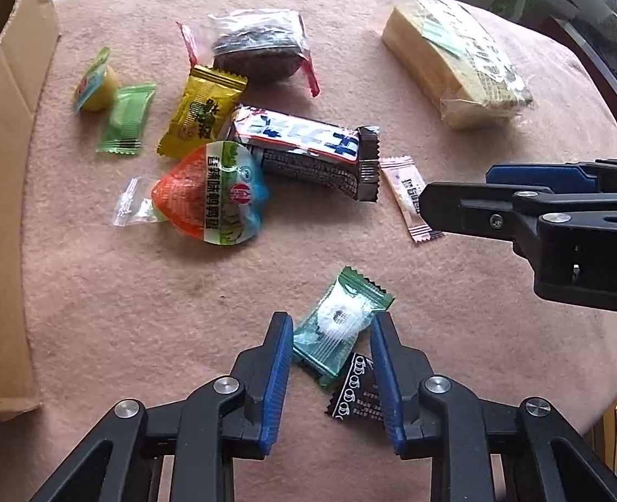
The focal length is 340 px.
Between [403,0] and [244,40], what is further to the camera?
[403,0]

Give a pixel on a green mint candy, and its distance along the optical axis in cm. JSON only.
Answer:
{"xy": [341, 325], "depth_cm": 13.3}

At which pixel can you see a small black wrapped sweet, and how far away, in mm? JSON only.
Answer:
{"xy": [357, 390], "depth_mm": 127}

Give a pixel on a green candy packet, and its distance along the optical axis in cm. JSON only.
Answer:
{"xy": [126, 121], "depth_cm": 14.4}

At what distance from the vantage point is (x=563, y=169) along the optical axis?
0.376 feet

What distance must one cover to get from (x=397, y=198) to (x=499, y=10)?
0.932 metres

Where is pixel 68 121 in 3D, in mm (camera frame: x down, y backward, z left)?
(-69, -141, 135)

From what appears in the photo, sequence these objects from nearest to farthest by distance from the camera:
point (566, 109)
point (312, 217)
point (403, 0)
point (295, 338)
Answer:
point (295, 338) → point (312, 217) → point (403, 0) → point (566, 109)

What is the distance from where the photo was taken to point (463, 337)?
148 millimetres

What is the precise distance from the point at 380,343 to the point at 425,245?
3.05 inches

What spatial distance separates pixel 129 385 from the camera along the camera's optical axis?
113 mm

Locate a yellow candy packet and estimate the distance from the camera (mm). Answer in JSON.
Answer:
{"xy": [202, 113], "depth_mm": 139}

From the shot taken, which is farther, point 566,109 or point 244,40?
point 566,109

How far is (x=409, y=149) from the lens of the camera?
0.178 metres

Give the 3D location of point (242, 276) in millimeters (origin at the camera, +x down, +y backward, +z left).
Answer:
(11, -137, 28)

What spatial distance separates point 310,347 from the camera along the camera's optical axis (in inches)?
5.08

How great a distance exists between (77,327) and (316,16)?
242 mm

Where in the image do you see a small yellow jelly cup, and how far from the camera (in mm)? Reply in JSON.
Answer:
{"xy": [93, 89], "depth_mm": 127}

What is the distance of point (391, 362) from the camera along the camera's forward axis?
8.7 centimetres

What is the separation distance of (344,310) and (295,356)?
2.7cm

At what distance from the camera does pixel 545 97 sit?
240 millimetres

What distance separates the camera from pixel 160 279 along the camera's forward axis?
0.423 ft
